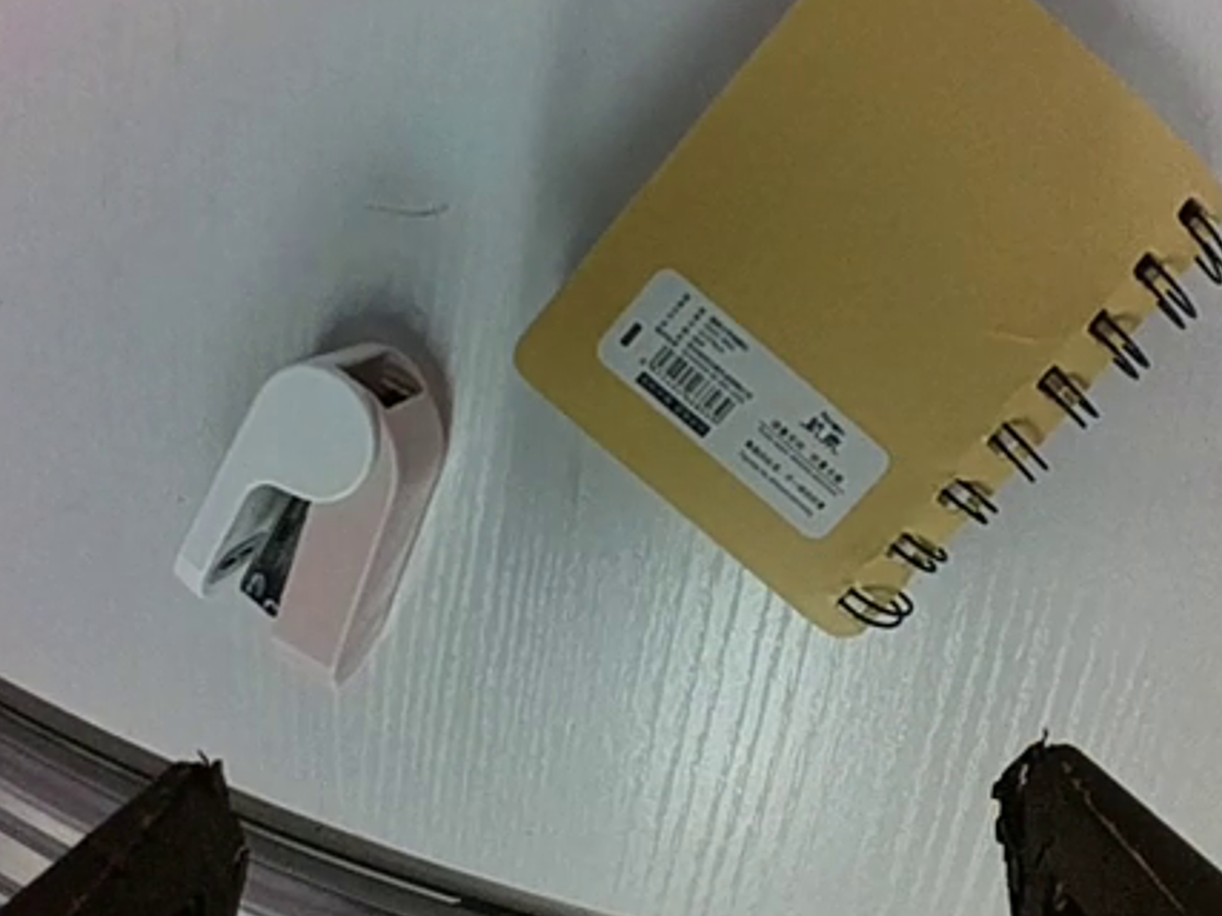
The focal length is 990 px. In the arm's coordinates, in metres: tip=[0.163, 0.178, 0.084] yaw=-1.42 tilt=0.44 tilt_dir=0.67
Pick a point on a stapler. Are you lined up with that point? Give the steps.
Stapler: pixel (310, 516)
Going straight down, the gripper lands at: (728, 559)
Gap right in the picture ≈ -0.074 m
Gap up in the picture ≈ 0.010 m
Picture right, in the arm's axes = (cos(yaw), sin(yaw)) = (cos(-1.42), sin(-1.42)) = (0.150, -0.989)
Picture up, in the arm's axes = (-sin(yaw), cos(yaw)) = (0.989, 0.150)
Move = gap right × picture right + gap up × picture up = -0.074 × (0.150, -0.989) + 0.010 × (0.989, 0.150) = (-0.001, 0.075) m
Target = tip + move = (0.163, 0.178) + (-0.001, 0.075) = (0.162, 0.253) m
Length of the move = √((-0.001)² + 0.075²) = 0.075 m
Lined up (within 0.02 m)? 0.075 ≥ 0.02, so no
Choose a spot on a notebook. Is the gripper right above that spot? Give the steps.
Notebook: pixel (925, 221)
Going straight down, the gripper lands at: (728, 559)
Gap right in the picture ≈ 0.035 m
Gap up in the picture ≈ 0.062 m
Picture right, in the arm's axes = (cos(yaw), sin(yaw)) = (cos(-1.42), sin(-1.42)) = (0.150, -0.989)
Picture up, in the arm's axes = (-sin(yaw), cos(yaw)) = (0.989, 0.150)
Move = gap right × picture right + gap up × picture up = 0.035 × (0.150, -0.989) + 0.062 × (0.989, 0.150) = (0.067, -0.025) m
Target = tip + move = (0.163, 0.178) + (0.067, -0.025) = (0.230, 0.153) m
Length of the move = √(0.067² + (-0.025)²) = 0.072 m
Lined up (within 0.02 m)? 0.072 ≥ 0.02, so no
